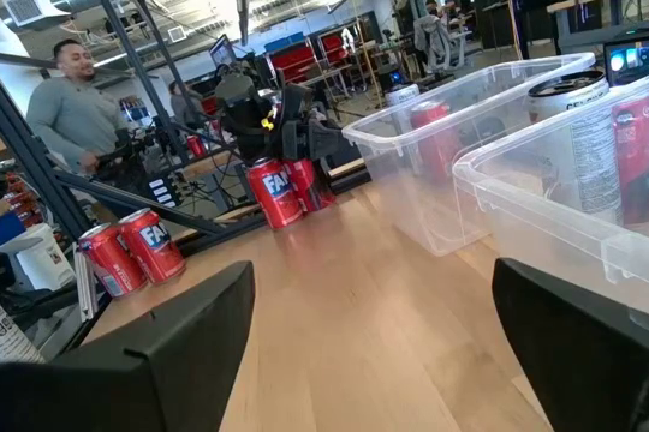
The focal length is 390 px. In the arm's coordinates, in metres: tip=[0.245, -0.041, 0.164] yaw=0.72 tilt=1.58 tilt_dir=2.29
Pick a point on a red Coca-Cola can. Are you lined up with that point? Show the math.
Red Coca-Cola can: pixel (638, 114)
Going straight down, the gripper lands: below the image
Gap right in the image ≈ 0.212 m
Gap up in the image ≈ 0.205 m
Image right, in the arm's axes = (cos(yaw), sin(yaw)) = (cos(0.72), sin(0.72)) = (0.752, 0.659)
Image up, in the arm's axes = (-sin(yaw), cos(yaw)) = (-0.659, 0.752)
Move = gap right × image right + gap up × image up = 0.212 × (0.752, 0.659) + 0.205 × (-0.659, 0.752) = (0.024, 0.294) m
New position = tip + move = (0.245, -0.041) + (0.024, 0.294) = (0.269, 0.253) m
Length of the move = √(0.024² + 0.294²) = 0.295 m
Lined up (within 0.02 m)? 0.295 ≥ 0.02, so no
